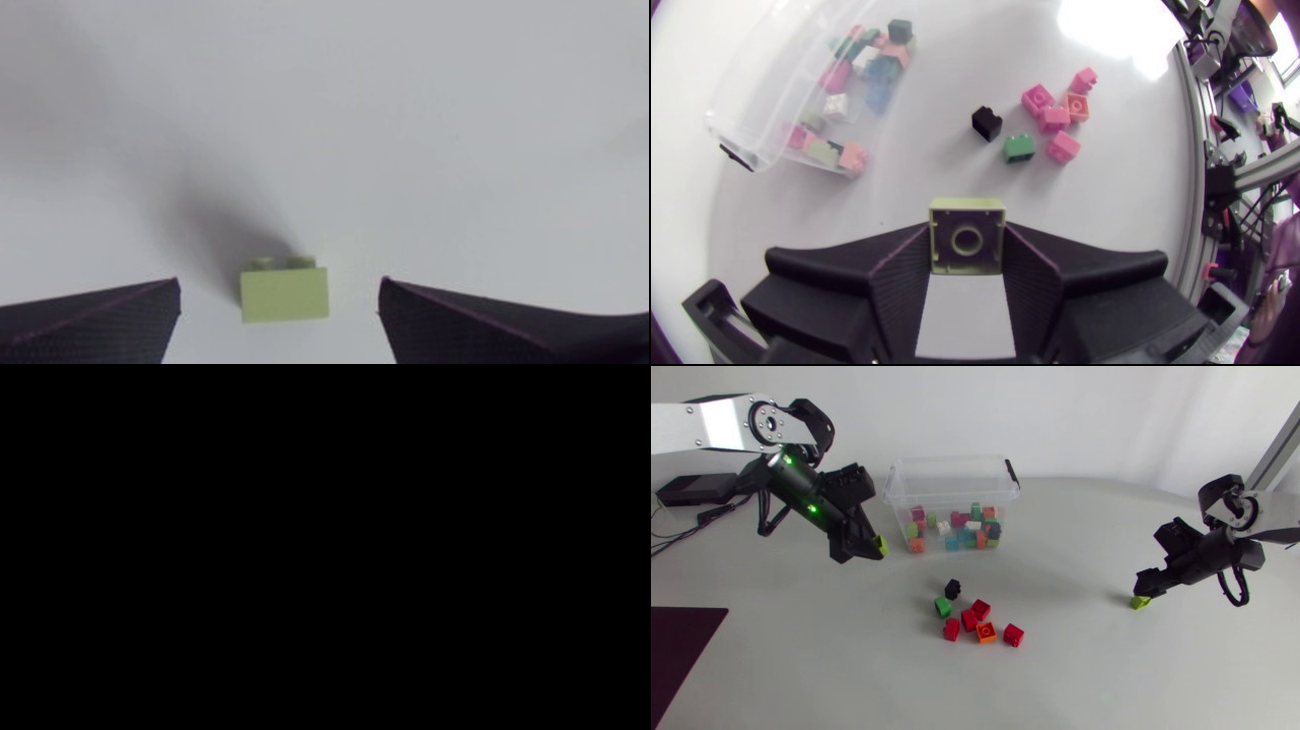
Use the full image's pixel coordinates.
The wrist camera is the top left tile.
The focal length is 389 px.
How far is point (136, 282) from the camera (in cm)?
15.9
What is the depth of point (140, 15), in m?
0.181
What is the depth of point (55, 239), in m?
0.159
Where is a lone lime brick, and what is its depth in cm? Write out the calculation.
Position in the image: (285, 292)
Opposite edges: (240, 292), (327, 287)
Size in pixels = sqrt((327 - 240)^2 + (292 - 287)^2) = 87 px
Physical size: about 3.1 cm
Depth = focal length * physical size / size in pixels = 389 * 3.1 / 87 = 13.9 cm
